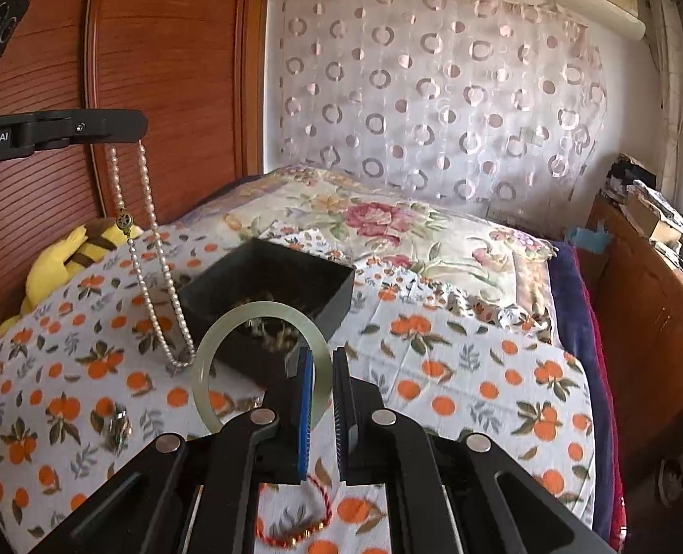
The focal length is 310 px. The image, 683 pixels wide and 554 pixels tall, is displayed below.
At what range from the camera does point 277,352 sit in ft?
0.673

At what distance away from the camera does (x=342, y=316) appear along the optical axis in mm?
307

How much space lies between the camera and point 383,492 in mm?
176

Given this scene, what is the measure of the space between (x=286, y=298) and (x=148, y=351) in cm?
16.1

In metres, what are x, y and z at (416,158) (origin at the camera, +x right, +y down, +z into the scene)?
(0.513, -0.803, 1.914)

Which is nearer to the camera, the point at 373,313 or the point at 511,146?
the point at 373,313

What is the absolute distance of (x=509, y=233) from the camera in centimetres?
116.8

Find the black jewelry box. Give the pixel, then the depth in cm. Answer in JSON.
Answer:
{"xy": [274, 289], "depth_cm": 33.8}

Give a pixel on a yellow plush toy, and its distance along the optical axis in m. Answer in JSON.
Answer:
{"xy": [76, 250], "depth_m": 0.476}

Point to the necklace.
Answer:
(163,267)

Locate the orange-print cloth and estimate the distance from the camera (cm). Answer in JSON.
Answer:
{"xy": [472, 384], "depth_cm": 25.9}

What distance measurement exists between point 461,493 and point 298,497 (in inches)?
6.25

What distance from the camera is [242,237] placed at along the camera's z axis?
929 mm

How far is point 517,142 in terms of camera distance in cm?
157.4

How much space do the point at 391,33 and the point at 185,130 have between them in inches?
58.14

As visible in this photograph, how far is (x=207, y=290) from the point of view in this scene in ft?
0.919

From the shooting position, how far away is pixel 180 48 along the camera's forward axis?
0.744 m

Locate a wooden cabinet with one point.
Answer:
(660, 305)

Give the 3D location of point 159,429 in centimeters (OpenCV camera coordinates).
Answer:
(-14.5, 12.3, 19.2)

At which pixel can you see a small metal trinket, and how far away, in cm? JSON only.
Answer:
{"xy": [116, 426], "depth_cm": 18.2}

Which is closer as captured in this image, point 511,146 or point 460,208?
point 511,146

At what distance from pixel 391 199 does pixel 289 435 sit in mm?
1334

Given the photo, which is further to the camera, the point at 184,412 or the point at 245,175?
the point at 245,175
